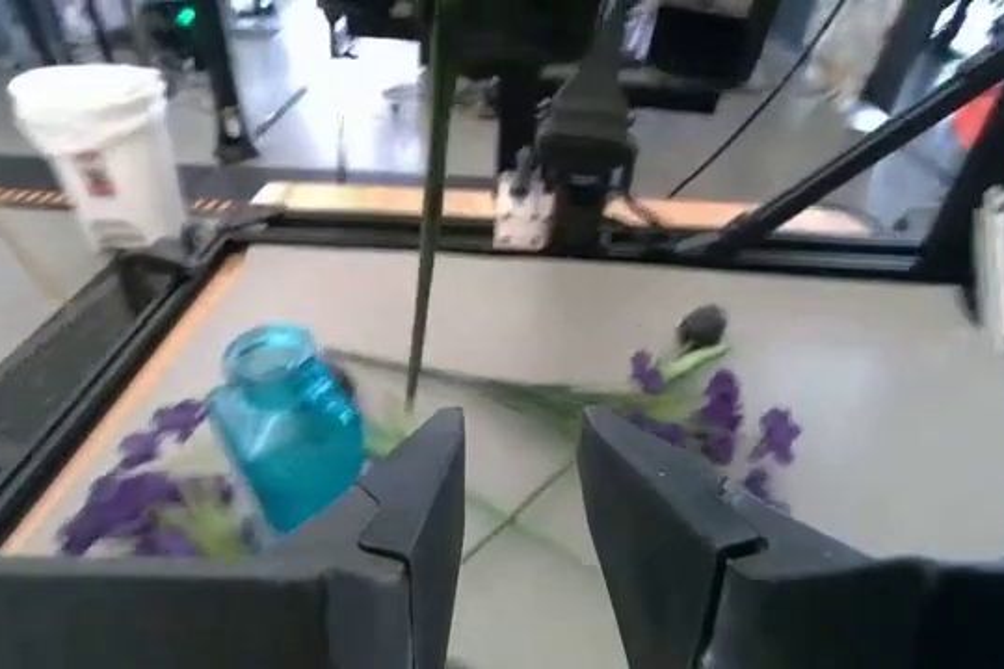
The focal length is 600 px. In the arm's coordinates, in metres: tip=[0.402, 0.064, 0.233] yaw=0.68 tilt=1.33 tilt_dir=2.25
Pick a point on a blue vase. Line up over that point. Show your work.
Blue vase: pixel (287, 422)
Going straight down, the gripper lands: below the image
Offset right in the image ~ -0.103 m
Offset up in the image ~ 0.150 m
Image right, in the arm's axes = (cos(yaw), sin(yaw)) = (cos(0.68), sin(0.68)) = (0.778, 0.629)
Image up, in the arm's axes = (-sin(yaw), cos(yaw)) = (-0.629, 0.778)
Move = offset right * image right + offset up * image up = -0.103 * (0.778, 0.629) + 0.150 * (-0.629, 0.778) = (-0.174, 0.052) m
New position = tip + move = (0.402, 0.064) + (-0.174, 0.052) = (0.228, 0.116) m
Distance to move = sqrt((-0.174)**2 + 0.052**2) = 0.182 m
Already lined up (within 0.02 m)? 0.182 >= 0.02, so no
